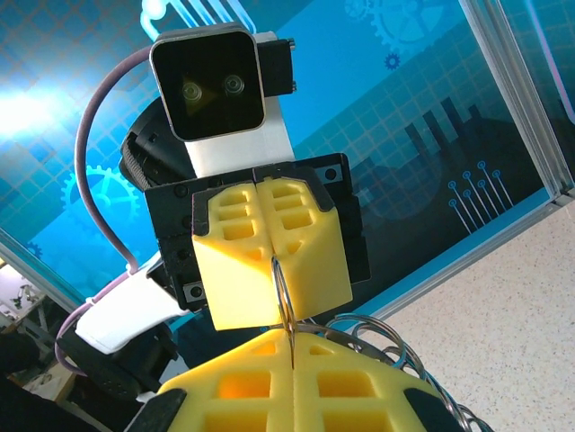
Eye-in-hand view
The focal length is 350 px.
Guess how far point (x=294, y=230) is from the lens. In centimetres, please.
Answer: 11.4
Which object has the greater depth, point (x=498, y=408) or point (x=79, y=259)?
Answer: point (x=79, y=259)
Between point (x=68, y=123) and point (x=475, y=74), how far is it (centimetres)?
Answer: 79.6
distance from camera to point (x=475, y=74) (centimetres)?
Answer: 68.7
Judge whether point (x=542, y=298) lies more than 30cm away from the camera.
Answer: yes
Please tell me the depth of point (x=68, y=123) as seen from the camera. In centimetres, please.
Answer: 66.5
